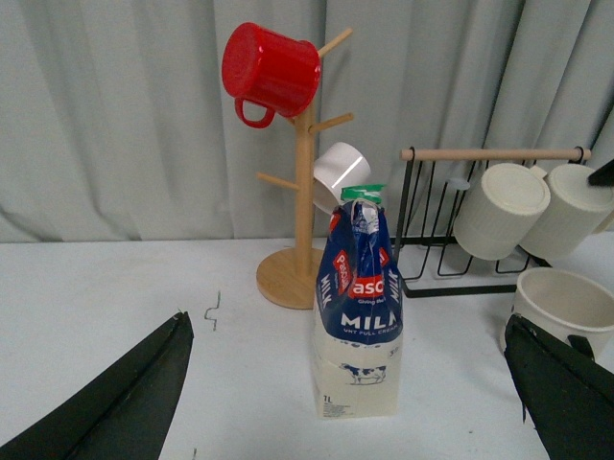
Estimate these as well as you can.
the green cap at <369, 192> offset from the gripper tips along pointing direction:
18 centimeters
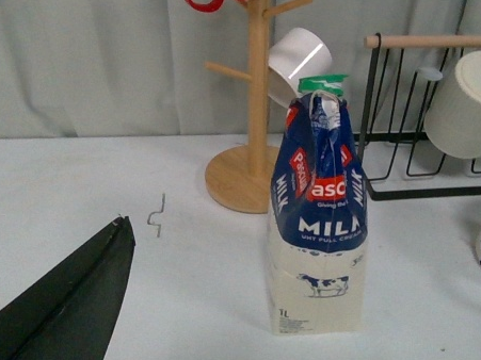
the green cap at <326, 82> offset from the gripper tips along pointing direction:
18 centimeters
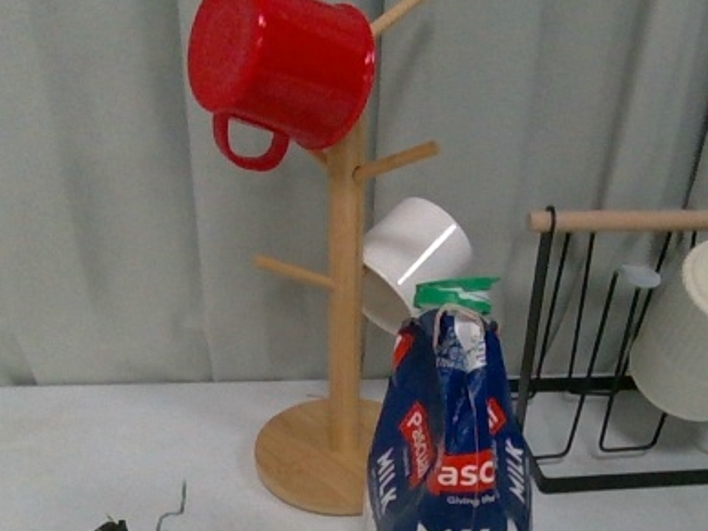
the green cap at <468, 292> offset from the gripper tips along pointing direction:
18 centimeters
